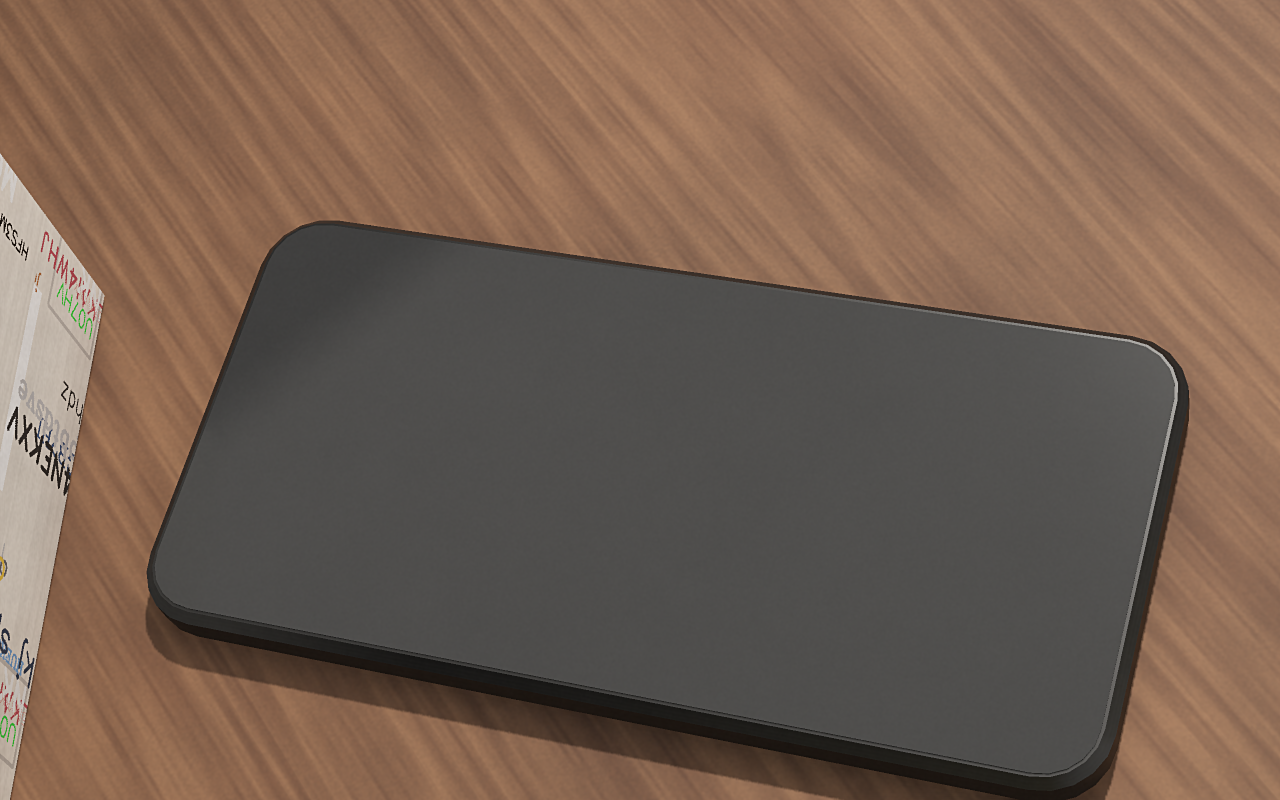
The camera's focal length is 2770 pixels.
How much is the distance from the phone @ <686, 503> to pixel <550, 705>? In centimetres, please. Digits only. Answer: 3.7
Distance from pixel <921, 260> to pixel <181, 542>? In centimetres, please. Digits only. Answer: 12.7
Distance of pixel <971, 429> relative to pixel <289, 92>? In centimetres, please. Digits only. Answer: 14.4
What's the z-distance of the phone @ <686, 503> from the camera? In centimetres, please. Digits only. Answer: 42.6
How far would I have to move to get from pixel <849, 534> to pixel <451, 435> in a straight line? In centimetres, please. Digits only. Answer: 6.7
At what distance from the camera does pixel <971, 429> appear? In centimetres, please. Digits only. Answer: 42.2
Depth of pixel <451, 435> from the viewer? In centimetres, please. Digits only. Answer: 44.0
